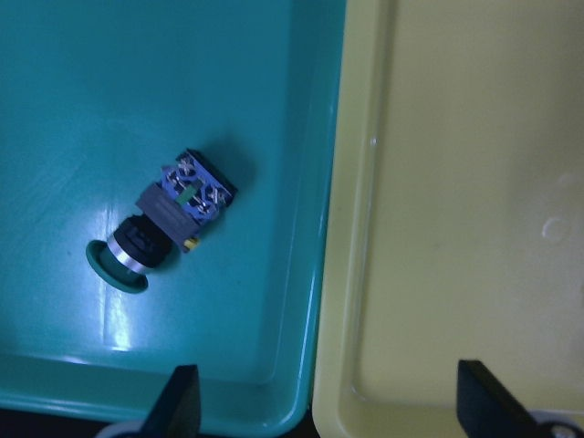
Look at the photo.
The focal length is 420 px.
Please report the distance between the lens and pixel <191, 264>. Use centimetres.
I'd say 25.2 centimetres.

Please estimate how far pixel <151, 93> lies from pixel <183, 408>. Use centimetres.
About 17.4 centimetres apart.

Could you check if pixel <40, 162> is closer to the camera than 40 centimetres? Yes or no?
Yes

